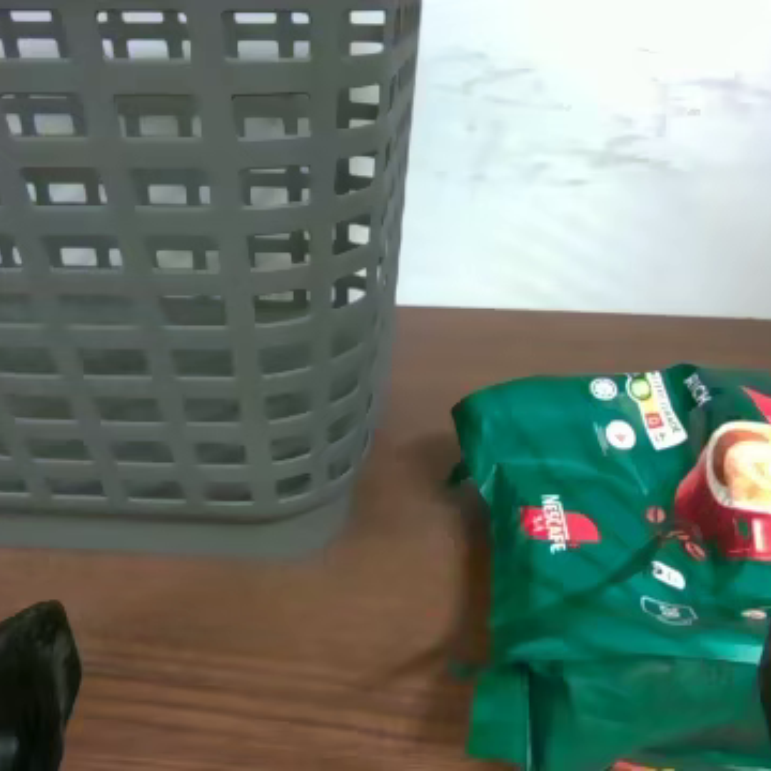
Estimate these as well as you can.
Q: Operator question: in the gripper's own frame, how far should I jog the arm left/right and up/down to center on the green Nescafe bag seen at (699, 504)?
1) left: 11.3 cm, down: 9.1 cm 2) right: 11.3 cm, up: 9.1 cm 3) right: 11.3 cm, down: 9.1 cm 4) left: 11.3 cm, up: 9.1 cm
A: 3
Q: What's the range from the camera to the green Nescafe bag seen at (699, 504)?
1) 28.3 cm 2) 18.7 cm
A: 1
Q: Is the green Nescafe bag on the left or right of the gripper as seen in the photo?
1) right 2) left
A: 1
